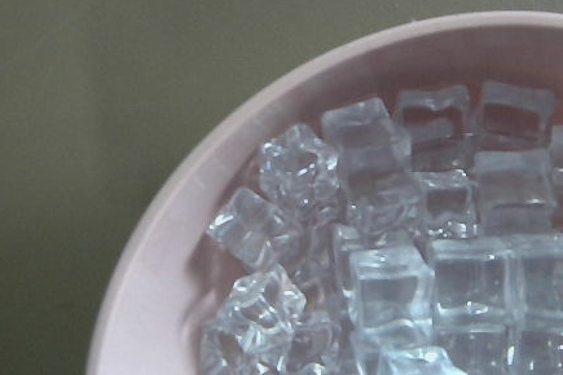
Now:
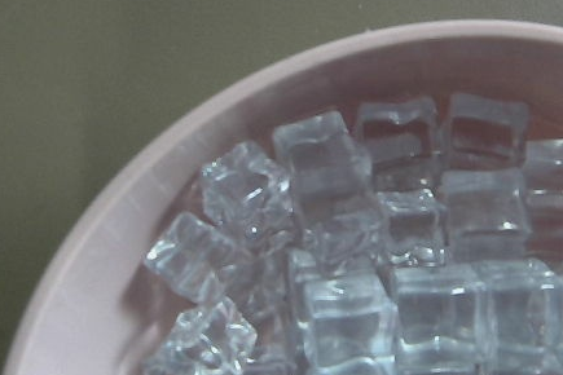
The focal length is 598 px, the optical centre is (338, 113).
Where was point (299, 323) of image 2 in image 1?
[343, 291]
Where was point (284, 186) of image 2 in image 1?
[331, 164]
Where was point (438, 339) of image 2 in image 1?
[470, 304]
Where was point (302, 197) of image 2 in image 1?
[349, 173]
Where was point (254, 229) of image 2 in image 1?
[306, 201]
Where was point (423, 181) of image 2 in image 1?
[456, 163]
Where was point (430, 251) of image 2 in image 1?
[463, 226]
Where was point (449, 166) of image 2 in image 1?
[481, 147]
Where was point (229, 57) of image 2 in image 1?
[277, 51]
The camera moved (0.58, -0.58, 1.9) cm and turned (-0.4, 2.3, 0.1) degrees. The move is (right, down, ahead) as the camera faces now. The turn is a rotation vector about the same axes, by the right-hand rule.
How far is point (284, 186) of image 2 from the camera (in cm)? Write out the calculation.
In image 1: (331, 164)
Lens distortion: small
With the camera's turn undone = (331, 164) rotated by (0.4, -2.3, -0.1) degrees = (307, 160)
Parallax in y = 160 - 186 = -26 px
Pixels from centre = 160 - 113 = 47 px
Depth = (focal length * move down - pixels from centre * move ahead) / parallax = (598 * (-0.58) - 47 * 1.9) / (-26) = (-346.84 - 89.3) / (-26) = -436.14 / (-26) = 16.8 cm
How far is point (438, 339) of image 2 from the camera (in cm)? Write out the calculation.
In image 1: (470, 304)
Lens distortion: small
With the camera's turn undone = (470, 304) rotated by (0.4, -2.3, -0.1) degrees = (445, 298)
Parallax in y = 298 - 339 = -41 px
Pixels from centre = 298 - 113 = 185 px
Depth = (focal length * move down - pixels from centre * move ahead) / parallax = (598 * (-0.58) - 185 * 1.9) / (-41) = (-346.84 - 351.5) / (-41) = -698.34 / (-41) = 17.0 cm
